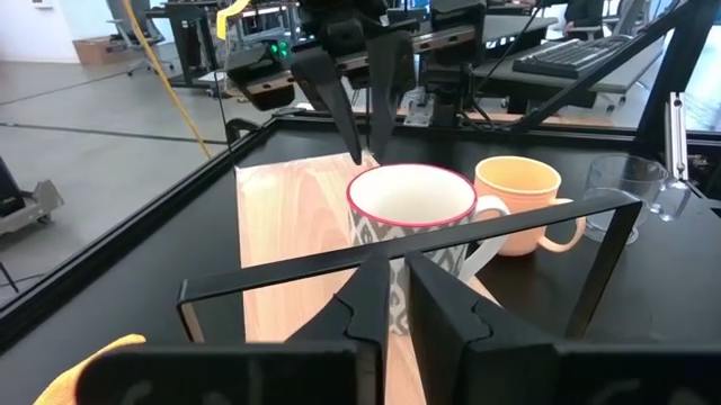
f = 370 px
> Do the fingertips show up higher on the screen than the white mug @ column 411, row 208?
no
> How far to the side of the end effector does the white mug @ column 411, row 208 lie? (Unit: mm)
right by 21
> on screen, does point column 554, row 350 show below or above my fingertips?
below
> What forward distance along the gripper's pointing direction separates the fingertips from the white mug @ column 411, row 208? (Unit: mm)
126
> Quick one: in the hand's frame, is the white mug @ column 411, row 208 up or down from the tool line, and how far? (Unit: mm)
down by 27
